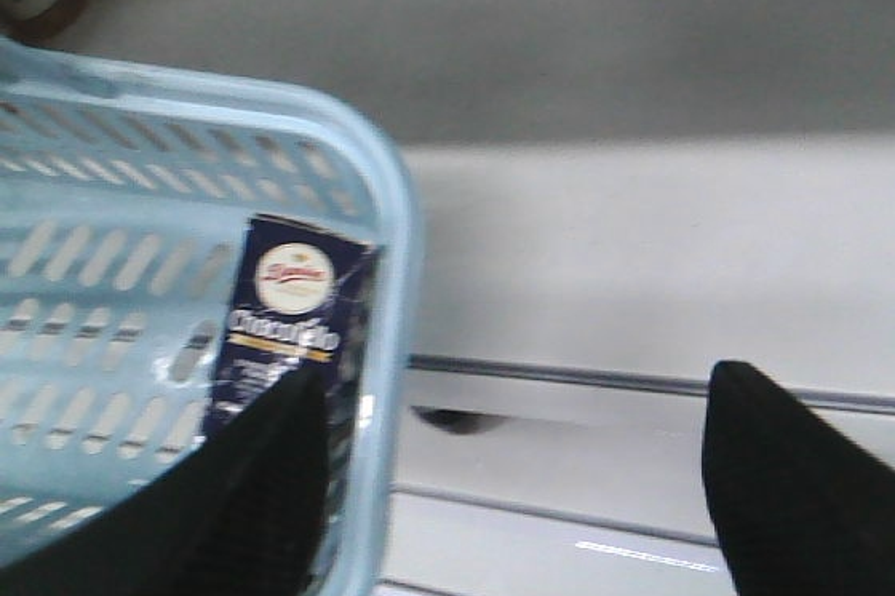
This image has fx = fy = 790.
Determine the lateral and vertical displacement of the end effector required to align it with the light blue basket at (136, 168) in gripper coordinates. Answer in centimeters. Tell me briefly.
You'd move 17.1 centimeters left and 3.6 centimeters down.
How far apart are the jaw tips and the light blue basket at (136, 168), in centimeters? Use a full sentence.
The light blue basket at (136, 168) sits 30.6 centimeters from the gripper's fingertips.
